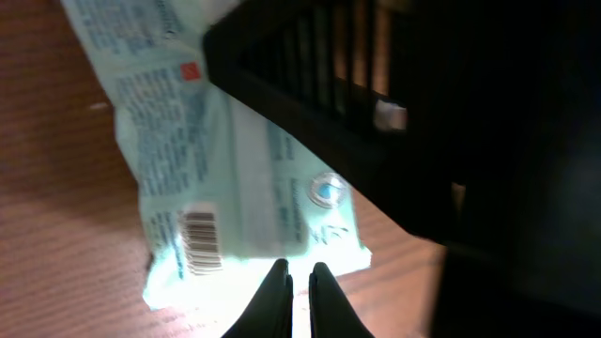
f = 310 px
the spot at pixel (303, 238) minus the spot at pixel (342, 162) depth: 4.1 cm.
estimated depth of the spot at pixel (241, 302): 13.6 cm.
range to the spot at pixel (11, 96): 9.6 cm.
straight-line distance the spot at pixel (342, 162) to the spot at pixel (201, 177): 5.3 cm.
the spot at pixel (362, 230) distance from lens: 14.7 cm.
